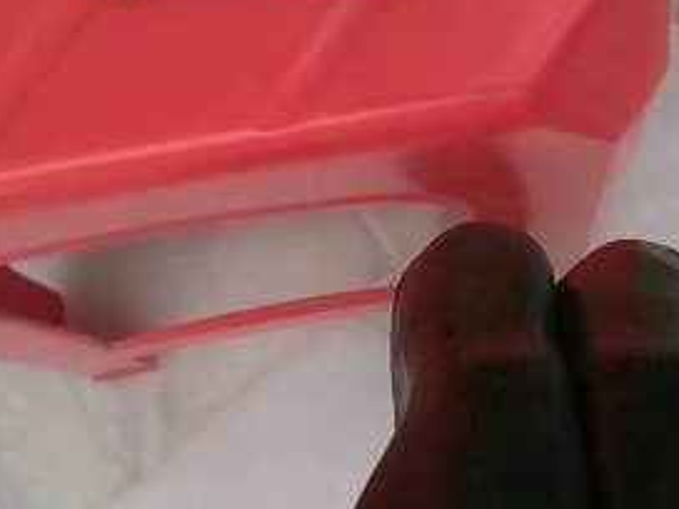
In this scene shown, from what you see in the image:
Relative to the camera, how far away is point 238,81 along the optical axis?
8.54 inches

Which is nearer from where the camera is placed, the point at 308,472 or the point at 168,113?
the point at 168,113

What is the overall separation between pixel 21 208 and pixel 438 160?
0.09 m

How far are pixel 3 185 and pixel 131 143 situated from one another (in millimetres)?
28

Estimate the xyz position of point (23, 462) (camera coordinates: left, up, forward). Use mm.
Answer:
(197, -131, 673)

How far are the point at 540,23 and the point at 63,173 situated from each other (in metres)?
0.11

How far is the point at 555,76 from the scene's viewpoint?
0.22 metres

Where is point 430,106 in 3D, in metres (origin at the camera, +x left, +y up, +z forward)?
(-0.020, 0.032, 0.216)

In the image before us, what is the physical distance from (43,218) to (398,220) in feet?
1.44

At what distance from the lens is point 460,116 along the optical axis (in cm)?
21.7

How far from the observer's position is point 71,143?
222mm

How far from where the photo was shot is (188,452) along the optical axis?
0.66m

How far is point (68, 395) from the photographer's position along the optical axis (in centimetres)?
67.2

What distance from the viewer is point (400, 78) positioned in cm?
21.7

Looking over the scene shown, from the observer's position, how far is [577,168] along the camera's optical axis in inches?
10.54

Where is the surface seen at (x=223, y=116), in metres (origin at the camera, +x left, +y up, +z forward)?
(0.024, 0.029, 0.217)

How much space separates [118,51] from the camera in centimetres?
22.0

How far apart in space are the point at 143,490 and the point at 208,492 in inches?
1.61

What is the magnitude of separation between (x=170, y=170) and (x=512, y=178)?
8.9 centimetres
